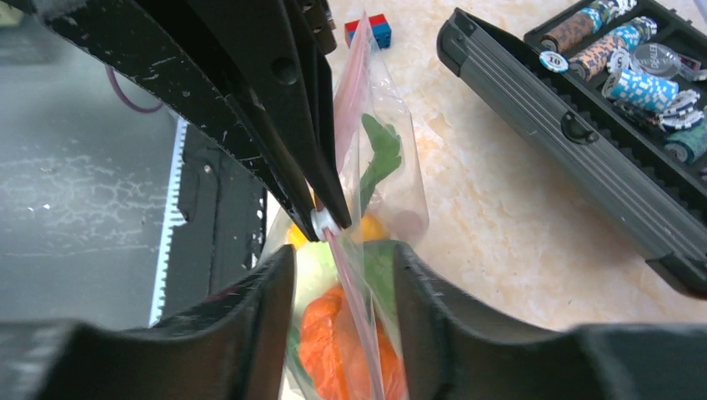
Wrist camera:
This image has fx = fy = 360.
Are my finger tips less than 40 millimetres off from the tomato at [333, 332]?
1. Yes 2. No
2
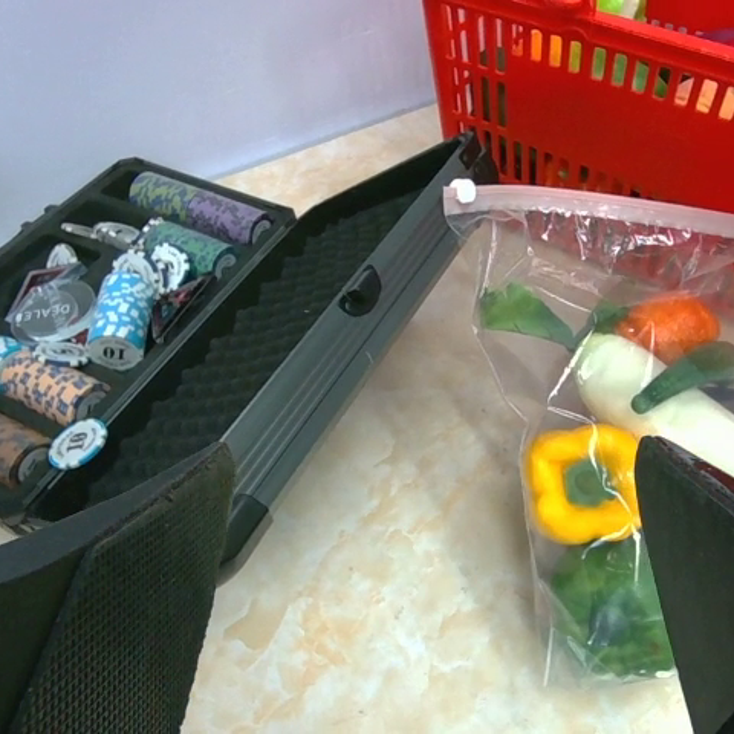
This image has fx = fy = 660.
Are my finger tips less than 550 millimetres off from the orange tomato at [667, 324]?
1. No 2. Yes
2
